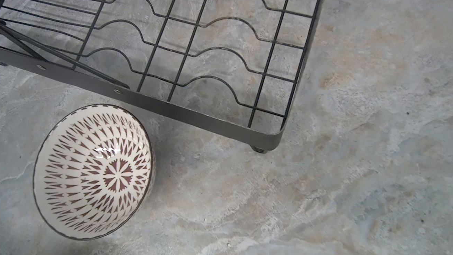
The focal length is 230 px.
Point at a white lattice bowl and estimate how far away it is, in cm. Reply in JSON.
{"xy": [94, 161], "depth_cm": 25.3}
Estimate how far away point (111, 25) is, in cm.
29.9
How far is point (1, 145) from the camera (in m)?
0.294
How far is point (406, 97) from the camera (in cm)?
23.7
